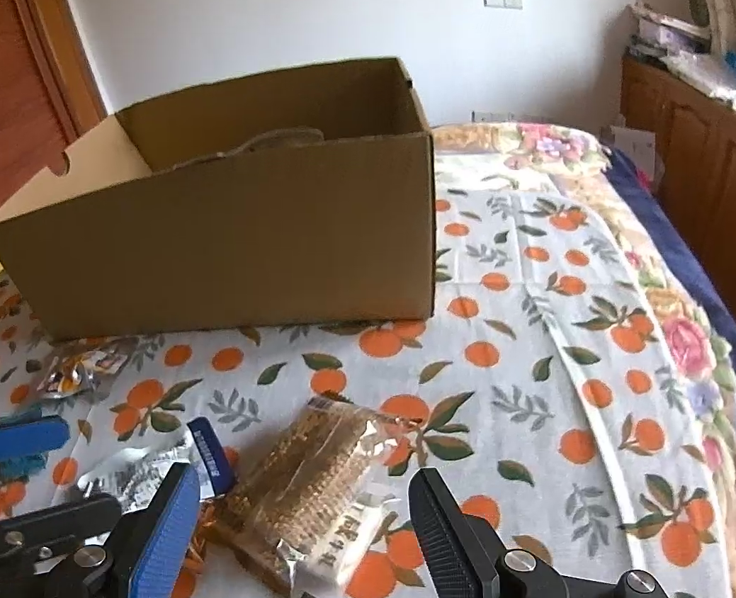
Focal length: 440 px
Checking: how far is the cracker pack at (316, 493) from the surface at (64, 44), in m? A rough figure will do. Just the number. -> 2.27
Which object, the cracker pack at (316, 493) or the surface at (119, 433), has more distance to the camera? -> surface at (119, 433)
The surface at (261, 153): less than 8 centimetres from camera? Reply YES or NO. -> NO.
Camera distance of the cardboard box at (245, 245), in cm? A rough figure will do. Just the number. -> 23
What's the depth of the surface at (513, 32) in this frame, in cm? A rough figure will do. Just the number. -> 160
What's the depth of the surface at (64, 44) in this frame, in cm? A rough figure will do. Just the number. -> 142
